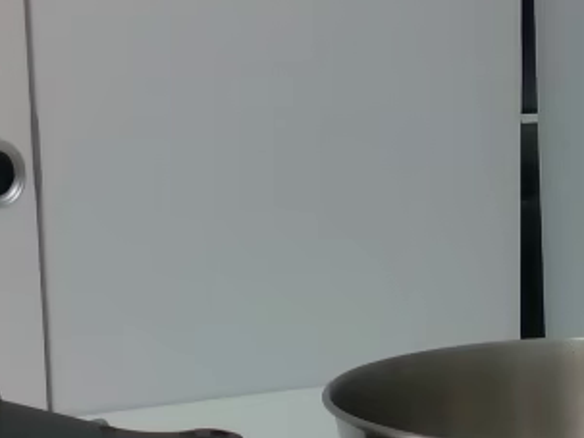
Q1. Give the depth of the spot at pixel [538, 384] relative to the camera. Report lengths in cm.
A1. 52.0 centimeters

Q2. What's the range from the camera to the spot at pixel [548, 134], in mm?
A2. 997 millimeters

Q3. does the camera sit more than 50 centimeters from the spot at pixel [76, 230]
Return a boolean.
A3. true

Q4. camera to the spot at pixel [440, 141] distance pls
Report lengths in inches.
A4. 37.9 inches

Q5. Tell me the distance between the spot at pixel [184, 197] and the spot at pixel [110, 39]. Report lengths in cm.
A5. 12.2 centimeters

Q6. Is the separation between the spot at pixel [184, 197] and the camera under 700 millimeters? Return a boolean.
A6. false

